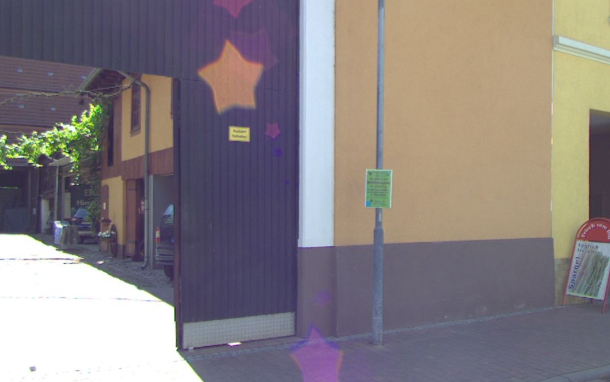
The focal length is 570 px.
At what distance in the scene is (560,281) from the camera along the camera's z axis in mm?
9417

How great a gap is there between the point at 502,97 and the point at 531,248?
2.33 meters

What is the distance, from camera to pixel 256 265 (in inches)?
253

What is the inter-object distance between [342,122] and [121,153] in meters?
11.7

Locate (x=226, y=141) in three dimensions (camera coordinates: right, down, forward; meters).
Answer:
(-0.88, -0.53, 6.36)

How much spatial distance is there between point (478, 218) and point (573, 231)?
241 cm

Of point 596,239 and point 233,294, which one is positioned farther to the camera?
point 596,239

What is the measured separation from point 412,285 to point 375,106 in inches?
94.8

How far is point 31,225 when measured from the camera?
122 ft

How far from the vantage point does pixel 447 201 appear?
795 cm

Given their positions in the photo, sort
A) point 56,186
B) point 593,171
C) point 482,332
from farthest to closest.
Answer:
point 56,186, point 593,171, point 482,332

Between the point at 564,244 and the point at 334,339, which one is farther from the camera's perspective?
the point at 564,244

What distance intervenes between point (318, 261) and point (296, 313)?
0.65 m

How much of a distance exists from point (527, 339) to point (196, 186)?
508 centimetres

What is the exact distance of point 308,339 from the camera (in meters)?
6.59

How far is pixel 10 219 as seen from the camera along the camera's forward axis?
155ft

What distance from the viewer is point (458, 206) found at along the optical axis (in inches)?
319

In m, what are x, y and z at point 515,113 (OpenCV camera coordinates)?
(3.24, -1.14, 8.86)

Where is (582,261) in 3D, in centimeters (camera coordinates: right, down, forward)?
(455, 112, 935)

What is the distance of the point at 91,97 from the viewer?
18.1ft

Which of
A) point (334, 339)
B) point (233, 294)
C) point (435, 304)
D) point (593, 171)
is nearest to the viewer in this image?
point (233, 294)

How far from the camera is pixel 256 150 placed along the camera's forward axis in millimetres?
6423
